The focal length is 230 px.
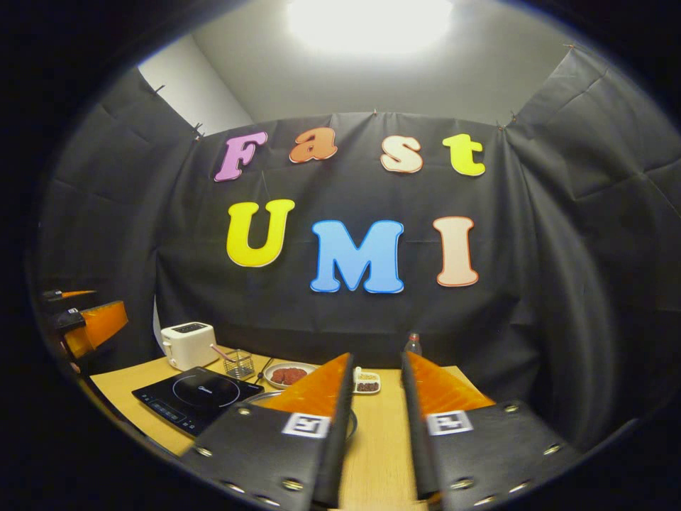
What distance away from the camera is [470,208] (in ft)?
2.605

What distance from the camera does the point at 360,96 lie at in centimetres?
202.4

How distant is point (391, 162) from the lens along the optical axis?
0.896 metres

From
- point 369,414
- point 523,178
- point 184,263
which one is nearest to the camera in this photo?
point 369,414

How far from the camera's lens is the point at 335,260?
0.867 m

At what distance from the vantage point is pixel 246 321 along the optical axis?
0.901 m

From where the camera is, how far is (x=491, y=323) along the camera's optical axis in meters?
0.708

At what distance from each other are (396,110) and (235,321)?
2.755 metres

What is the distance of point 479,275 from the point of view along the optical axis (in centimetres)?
74.9

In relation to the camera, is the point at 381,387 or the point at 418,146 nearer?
the point at 381,387

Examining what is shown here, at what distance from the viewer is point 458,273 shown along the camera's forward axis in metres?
0.764

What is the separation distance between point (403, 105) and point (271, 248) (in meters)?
2.375

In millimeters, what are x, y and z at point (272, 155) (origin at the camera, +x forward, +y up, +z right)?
(1017, 567, -361)

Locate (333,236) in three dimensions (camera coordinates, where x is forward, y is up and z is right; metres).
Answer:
(0.882, 0.082, -0.027)

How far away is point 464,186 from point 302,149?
2.561 feet

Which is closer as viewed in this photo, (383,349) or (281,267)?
(383,349)

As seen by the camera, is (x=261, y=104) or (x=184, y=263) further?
(x=261, y=104)

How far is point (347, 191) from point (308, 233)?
0.833ft

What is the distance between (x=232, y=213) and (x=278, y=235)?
29.8cm

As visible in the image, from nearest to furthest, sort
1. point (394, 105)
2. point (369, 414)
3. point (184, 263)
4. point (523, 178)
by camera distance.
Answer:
point (369, 414), point (523, 178), point (184, 263), point (394, 105)

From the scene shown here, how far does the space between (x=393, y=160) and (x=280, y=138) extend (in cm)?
61.3

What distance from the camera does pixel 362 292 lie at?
2.733ft

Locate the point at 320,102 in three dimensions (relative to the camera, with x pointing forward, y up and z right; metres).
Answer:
(2.215, 2.116, -0.337)
